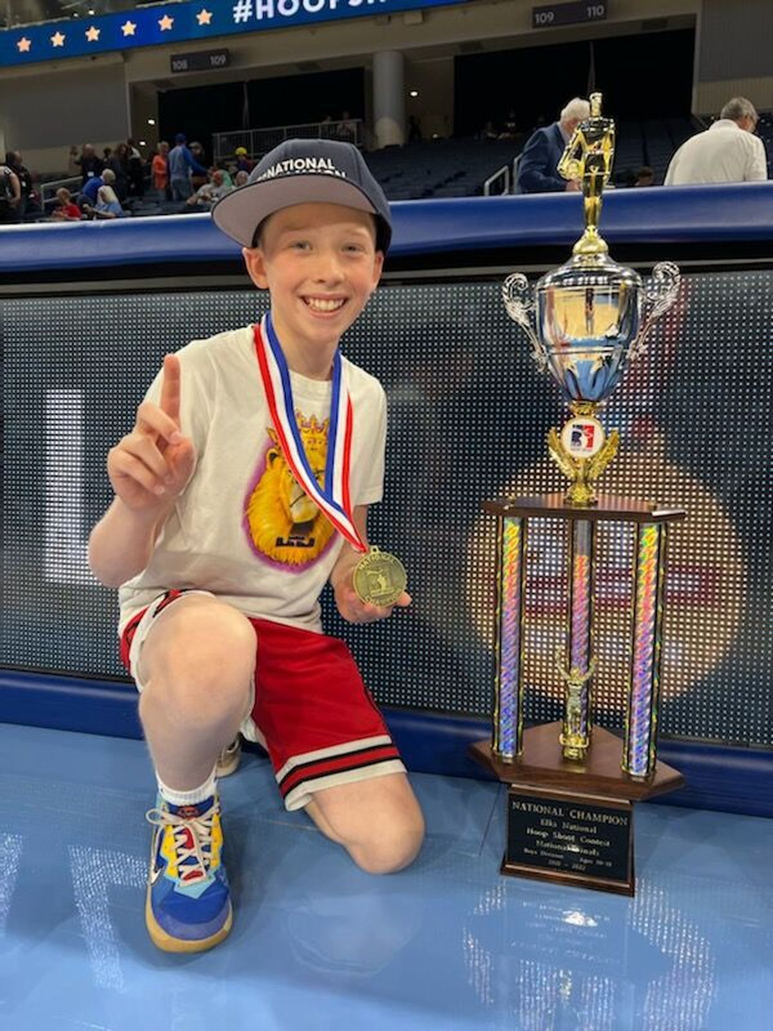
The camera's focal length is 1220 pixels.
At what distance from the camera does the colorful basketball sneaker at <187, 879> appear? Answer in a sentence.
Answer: The depth of the colorful basketball sneaker at <187, 879> is 1.41 metres.
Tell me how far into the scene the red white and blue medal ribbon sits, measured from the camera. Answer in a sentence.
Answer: The red white and blue medal ribbon has a depth from the camera of 1.50 metres.
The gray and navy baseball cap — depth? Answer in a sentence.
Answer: Relative to the camera, the gray and navy baseball cap sits at a depth of 1.45 metres.
